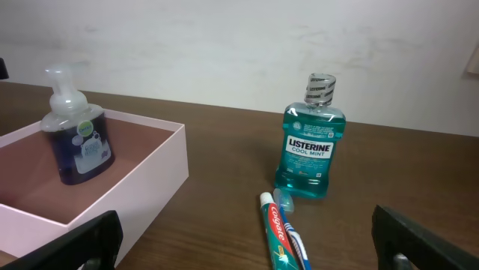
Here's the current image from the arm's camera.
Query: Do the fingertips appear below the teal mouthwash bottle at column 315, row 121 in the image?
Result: Yes.
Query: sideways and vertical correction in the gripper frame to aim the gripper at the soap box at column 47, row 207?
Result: It's 25.5 centimeters left and 15.1 centimeters down in the gripper's frame.
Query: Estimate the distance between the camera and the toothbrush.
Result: Maybe 28.0 centimeters.
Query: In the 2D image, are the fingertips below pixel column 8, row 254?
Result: No.
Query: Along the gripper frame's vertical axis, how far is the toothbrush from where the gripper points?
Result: I'd say 15.1 centimeters down.
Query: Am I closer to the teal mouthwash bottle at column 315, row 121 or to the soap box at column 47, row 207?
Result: Pretty sure it's the teal mouthwash bottle.
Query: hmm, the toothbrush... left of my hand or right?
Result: Looks like right.
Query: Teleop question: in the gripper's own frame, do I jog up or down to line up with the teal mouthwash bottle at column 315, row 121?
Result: Shift down.
